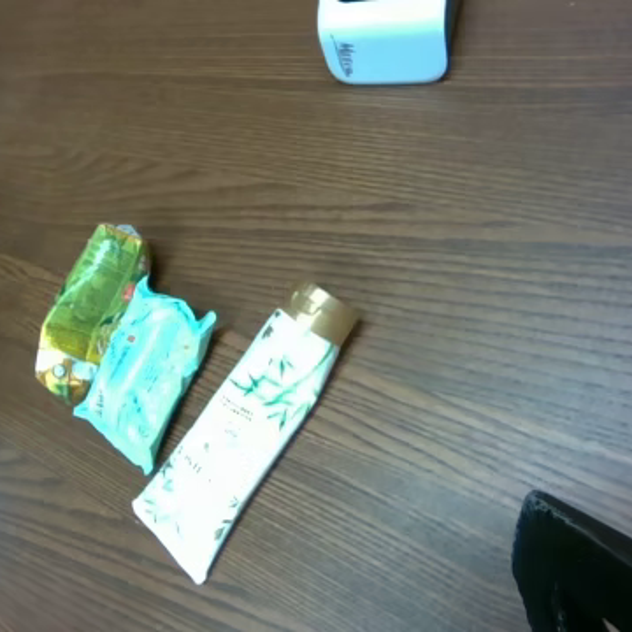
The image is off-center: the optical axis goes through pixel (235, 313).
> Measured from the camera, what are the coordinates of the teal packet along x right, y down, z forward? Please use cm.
(-5.6, 2.0, 42.9)
